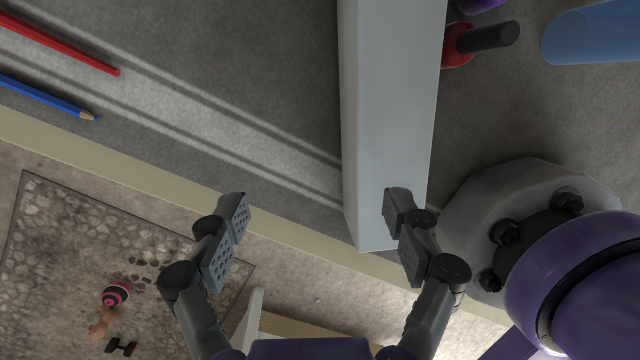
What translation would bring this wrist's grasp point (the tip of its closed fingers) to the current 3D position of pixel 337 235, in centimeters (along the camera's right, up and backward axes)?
(2.0, -4.2, -12.1)

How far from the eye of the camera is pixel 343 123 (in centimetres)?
19.3

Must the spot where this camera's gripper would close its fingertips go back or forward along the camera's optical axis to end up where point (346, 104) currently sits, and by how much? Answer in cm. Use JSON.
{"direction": "forward", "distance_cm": 4.4}

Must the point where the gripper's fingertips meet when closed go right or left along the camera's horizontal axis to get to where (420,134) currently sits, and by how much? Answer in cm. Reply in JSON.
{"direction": "right", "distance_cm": 6.6}

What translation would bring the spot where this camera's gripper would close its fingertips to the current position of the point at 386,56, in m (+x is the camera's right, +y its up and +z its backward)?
(0.039, 0.083, -0.007)

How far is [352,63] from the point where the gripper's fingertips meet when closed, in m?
0.087

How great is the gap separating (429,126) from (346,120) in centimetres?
5.6

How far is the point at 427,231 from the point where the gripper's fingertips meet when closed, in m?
0.055

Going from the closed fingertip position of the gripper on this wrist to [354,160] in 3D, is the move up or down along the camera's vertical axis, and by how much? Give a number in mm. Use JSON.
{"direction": "up", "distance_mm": 28}

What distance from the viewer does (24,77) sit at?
0.176m

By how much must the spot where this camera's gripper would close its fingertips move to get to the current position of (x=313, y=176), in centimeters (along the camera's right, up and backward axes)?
(-0.4, 1.8, -9.5)

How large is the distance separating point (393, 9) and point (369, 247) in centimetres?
15.1

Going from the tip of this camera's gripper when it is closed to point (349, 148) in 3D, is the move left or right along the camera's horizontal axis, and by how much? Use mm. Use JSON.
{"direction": "right", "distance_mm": 24}

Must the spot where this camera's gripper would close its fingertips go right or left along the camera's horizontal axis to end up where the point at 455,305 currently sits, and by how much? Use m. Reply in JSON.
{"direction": "right", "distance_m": 0.049}

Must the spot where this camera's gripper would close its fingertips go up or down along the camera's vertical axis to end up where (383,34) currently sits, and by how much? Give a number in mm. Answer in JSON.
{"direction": "up", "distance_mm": 93}

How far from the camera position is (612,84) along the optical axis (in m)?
0.217

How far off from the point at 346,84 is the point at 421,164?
0.242 ft

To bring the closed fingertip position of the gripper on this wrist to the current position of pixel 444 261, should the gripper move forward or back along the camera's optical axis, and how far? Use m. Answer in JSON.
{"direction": "back", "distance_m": 0.045}

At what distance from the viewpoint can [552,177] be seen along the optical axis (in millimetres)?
197

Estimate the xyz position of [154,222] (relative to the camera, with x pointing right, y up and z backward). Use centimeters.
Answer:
(-76.4, -19.6, -113.9)
